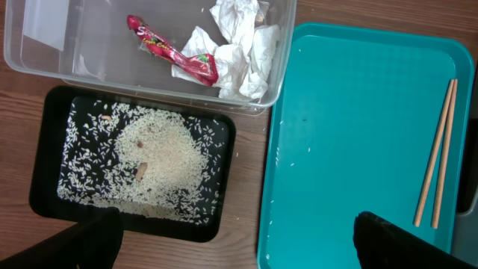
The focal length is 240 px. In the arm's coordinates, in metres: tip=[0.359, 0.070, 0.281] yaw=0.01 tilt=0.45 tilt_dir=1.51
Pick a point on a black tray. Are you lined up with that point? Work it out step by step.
Black tray: pixel (50, 206)
Spot straight below the gripper: (232, 155)
Gap right in the picture ≈ -0.280 m
Gap up in the picture ≈ -0.082 m
Picture right, in the arm's axes = (cos(yaw), sin(yaw)) = (cos(0.01), sin(0.01)) = (1.000, 0.010)
Picture up, in the arm's axes = (-sin(yaw), cos(yaw)) = (-0.010, 1.000)
Move = gap right × picture right + gap up × picture up = -0.280 × (1.000, 0.010) + (-0.082) × (-0.010, 1.000) = (-0.279, -0.085) m
Target = tip + move = (0.359, 0.070) + (-0.279, -0.085) = (0.080, -0.015) m
Distance to move = √((-0.279)² + (-0.085)²) = 0.292 m
Lined up (within 0.02 m)? 0.292 ≥ 0.02, so no
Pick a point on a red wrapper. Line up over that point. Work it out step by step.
Red wrapper: pixel (198, 64)
Spot straight below the gripper: (232, 155)
Gap right in the picture ≈ -0.051 m
Gap up in the picture ≈ 0.131 m
Picture right, in the arm's axes = (cos(yaw), sin(yaw)) = (cos(0.01), sin(0.01)) = (1.000, 0.010)
Picture up, in the arm's axes = (-sin(yaw), cos(yaw)) = (-0.010, 1.000)
Move = gap right × picture right + gap up × picture up = -0.051 × (1.000, 0.010) + 0.131 × (-0.010, 1.000) = (-0.052, 0.130) m
Target = tip + move = (0.359, 0.070) + (-0.052, 0.130) = (0.307, 0.200) m
Distance to move = √((-0.052)² + 0.130²) = 0.140 m
Lined up before the move (within 0.02 m)? 0.140 ≥ 0.02, so no
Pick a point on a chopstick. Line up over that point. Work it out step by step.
Chopstick: pixel (429, 175)
Spot straight below the gripper: (232, 155)
Gap right in the picture ≈ 0.316 m
Gap up in the picture ≈ -0.028 m
Picture right, in the arm's axes = (cos(yaw), sin(yaw)) = (cos(0.01), sin(0.01)) = (1.000, 0.010)
Picture up, in the arm's axes = (-sin(yaw), cos(yaw)) = (-0.010, 1.000)
Move = gap right × picture right + gap up × picture up = 0.316 × (1.000, 0.010) + (-0.028) × (-0.010, 1.000) = (0.316, -0.025) m
Target = tip + move = (0.359, 0.070) + (0.316, -0.025) = (0.675, 0.045) m
Distance to move = √(0.316² + (-0.025)²) = 0.317 m
Lined up before the move (within 0.02 m)? 0.317 ≥ 0.02, so no
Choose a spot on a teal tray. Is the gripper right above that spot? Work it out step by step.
Teal tray: pixel (357, 109)
Spot straight below the gripper: (232, 155)
Gap right in the picture ≈ 0.198 m
Gap up in the picture ≈ 0.075 m
Picture right, in the arm's axes = (cos(yaw), sin(yaw)) = (cos(0.01), sin(0.01)) = (1.000, 0.010)
Picture up, in the arm's axes = (-sin(yaw), cos(yaw)) = (-0.010, 1.000)
Move = gap right × picture right + gap up × picture up = 0.198 × (1.000, 0.010) + 0.075 × (-0.010, 1.000) = (0.197, 0.077) m
Target = tip + move = (0.359, 0.070) + (0.197, 0.077) = (0.556, 0.147) m
Distance to move = √(0.197² + 0.077²) = 0.212 m
Lined up (within 0.02 m)? 0.212 ≥ 0.02, so no
